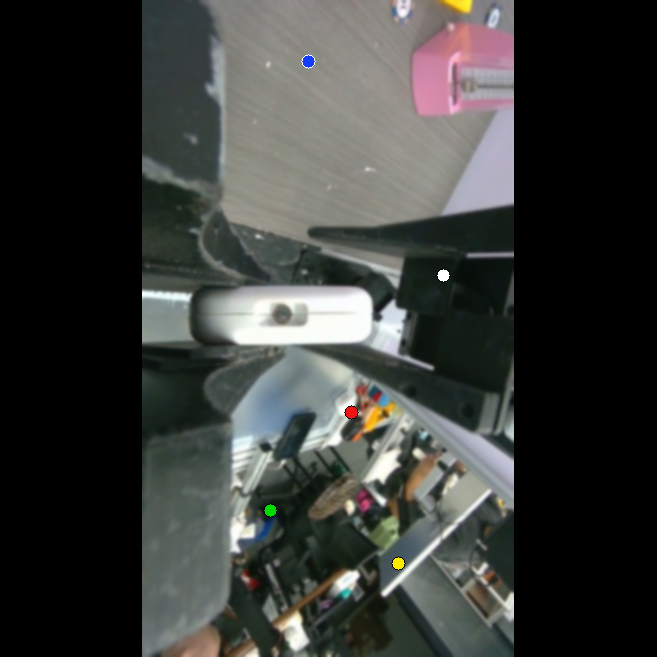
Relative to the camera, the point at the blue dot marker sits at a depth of 41.6 centimetres.
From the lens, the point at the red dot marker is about 101.5 centimetres away.
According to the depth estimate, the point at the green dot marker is 265.8 centimetres from the camera.
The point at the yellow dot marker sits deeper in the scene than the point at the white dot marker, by 65.3 centimetres.
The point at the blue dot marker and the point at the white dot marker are 38.3 centimetres apart.
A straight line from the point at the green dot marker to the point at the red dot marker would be 210.5 centimetres long.
